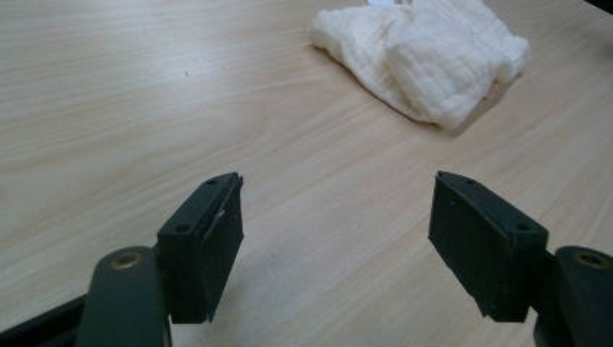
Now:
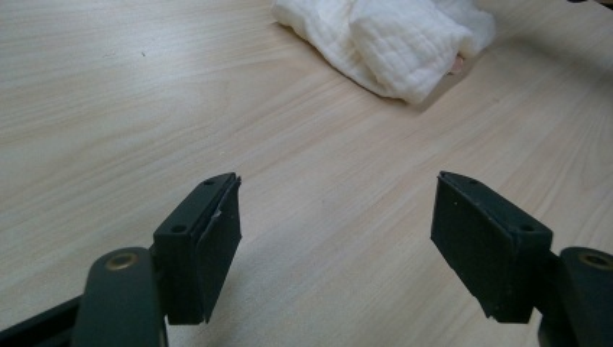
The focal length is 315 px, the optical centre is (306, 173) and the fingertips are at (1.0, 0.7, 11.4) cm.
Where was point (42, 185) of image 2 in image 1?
[93, 199]
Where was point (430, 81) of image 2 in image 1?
[465, 107]
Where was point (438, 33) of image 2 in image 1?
[476, 60]
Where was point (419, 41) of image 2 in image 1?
[457, 67]
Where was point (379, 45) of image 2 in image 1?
[416, 70]
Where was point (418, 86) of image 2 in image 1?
[453, 111]
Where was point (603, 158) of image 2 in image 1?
out of view
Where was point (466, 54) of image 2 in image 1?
[501, 79]
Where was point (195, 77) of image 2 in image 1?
[235, 97]
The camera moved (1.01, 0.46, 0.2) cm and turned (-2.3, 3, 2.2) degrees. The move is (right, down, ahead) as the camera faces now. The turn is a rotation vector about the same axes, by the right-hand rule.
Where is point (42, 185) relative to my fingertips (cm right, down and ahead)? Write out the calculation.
In image 1: (93, 199)
Lens distortion: small
With the camera's turn undone = (93, 199) rotated by (2.3, -3, -2.2) degrees = (70, 196)
Disparity in x = 70 - 42 = 28 px
Pixels from centre = 70 - 306 = -236 px
Depth = (focal length * move right - pixels from centre * move ahead) / disparity = (315 * 1.01 - (-236) * 0.2) / 28 = (318.15 - (-47.2)) / 28 = 365.35 / 28 = 13.0 cm
Right of the camera = (x - centre x) * depth / focal length = (42 - 306) * 13.0 / 315 = -10.9 cm
Down from the camera = (y - centre y) * depth / focal length = (185 - 173) * 13.0 / 315 = 0.5 cm
Offset = (right, down, depth) - fingertips = (-10.9, 0.5, 13.0) - (1.0, 0.7, 11.4) = (-11.9, -0.2, 1.6) cm
If I closed now, would that point be between the fingertips? no
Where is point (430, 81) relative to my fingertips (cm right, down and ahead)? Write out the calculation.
In image 1: (465, 107)
Lens distortion: small, but the parallax is too slight for a reliable depth
Depth: about 20.7 cm
Right of the camera = (x - centre x) * depth / focal length = (430 - 306) * 20.7 / 315 = 8.1 cm
Down from the camera = (y - centre y) * depth / focal length = (81 - 173) * 20.7 / 315 = -6.0 cm
Offset = (right, down, depth) - fingertips = (8.1, -6.0, 20.7) - (1.0, 0.7, 11.4) = (7.1, -6.7, 9.3) cm
If I closed now, would that point be between the fingertips? no
